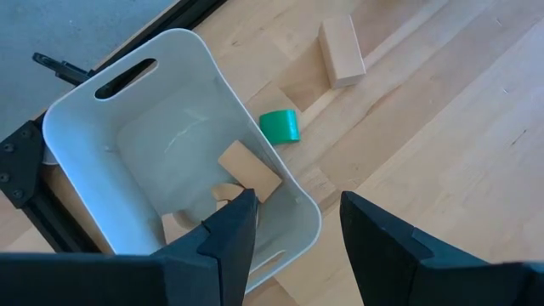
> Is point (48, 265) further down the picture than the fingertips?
yes
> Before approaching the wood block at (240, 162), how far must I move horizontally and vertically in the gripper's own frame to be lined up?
left: 43 mm / down: 41 mm
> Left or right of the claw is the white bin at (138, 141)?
left
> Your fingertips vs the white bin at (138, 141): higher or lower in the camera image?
lower
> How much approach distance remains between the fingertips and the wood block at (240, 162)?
149 mm
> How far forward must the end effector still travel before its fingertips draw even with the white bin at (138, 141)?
172 mm
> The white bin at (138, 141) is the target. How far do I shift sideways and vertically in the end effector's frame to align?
left: 150 mm / down: 27 mm
